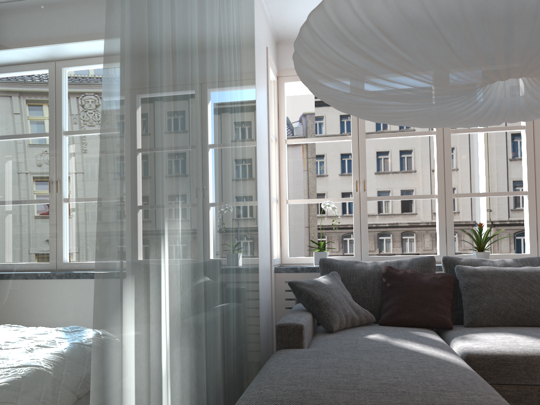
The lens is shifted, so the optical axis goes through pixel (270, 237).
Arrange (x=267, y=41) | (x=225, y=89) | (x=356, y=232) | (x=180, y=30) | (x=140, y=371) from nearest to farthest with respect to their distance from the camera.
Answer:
(x=140, y=371), (x=180, y=30), (x=225, y=89), (x=267, y=41), (x=356, y=232)

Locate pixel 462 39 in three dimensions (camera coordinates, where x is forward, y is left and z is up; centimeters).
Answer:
(121, -50, 51)

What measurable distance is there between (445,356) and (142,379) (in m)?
1.46

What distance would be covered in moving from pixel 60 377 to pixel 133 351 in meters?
0.33

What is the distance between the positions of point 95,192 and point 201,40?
1145 millimetres

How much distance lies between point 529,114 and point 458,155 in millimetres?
56691

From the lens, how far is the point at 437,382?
174 cm

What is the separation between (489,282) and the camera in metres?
3.01

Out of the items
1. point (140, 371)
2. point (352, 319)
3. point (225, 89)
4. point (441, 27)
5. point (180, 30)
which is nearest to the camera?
point (441, 27)

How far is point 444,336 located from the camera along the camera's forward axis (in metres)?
2.89

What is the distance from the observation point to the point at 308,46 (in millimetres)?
1461

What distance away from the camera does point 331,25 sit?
1.31 meters

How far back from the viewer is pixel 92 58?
3.77 feet

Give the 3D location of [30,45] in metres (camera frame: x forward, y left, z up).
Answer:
(0.92, 0.47, 0.38)

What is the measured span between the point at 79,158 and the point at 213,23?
4.57ft

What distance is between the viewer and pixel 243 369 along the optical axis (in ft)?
8.65

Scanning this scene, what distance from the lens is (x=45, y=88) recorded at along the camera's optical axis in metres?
0.97

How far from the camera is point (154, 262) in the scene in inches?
58.3

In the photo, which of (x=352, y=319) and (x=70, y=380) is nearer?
(x=70, y=380)

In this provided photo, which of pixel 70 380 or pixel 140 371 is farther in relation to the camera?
pixel 140 371

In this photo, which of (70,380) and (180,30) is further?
(180,30)

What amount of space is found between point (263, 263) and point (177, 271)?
5.38ft

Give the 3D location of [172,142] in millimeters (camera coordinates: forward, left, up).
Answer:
(1652, 346, 338)
